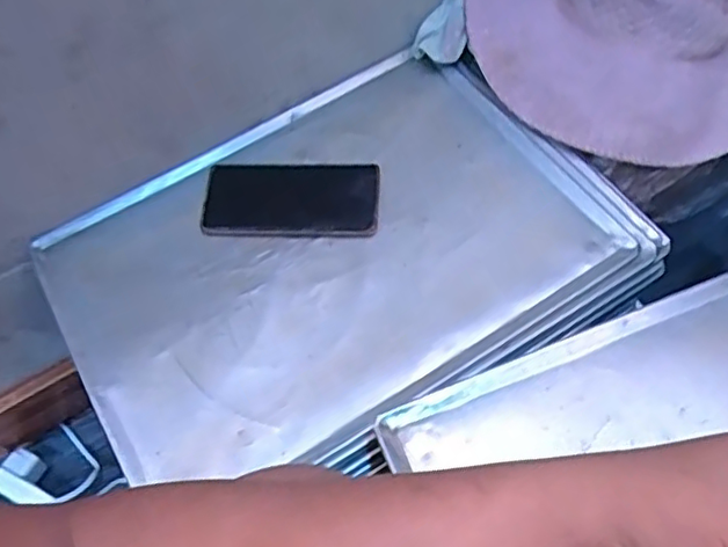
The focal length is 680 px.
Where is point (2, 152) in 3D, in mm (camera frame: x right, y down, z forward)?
(-313, -105, 592)

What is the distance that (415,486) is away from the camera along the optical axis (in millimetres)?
277

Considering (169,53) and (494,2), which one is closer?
(169,53)

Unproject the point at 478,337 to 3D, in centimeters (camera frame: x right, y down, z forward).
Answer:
(9.3, 5.2, 55.5)

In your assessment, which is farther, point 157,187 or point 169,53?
point 157,187

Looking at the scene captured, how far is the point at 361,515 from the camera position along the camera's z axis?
10.75 inches

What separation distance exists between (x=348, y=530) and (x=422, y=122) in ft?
1.51

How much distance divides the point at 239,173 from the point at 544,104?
0.29 m

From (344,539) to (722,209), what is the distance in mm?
726

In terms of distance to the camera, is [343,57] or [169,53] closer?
[169,53]

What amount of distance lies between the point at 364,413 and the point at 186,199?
0.27 m

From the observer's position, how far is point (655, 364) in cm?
49.1

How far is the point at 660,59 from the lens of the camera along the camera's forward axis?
0.61m

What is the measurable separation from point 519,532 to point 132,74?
1.635 feet

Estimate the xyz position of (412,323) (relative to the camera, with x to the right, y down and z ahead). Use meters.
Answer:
(0.040, 0.042, 0.564)

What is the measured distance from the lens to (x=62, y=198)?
641 millimetres

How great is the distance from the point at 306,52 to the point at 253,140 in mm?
100

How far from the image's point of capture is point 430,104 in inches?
26.06

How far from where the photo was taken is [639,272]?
57.4cm

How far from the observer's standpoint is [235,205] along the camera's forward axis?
0.63m

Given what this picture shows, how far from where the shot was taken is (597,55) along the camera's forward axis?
0.61 m
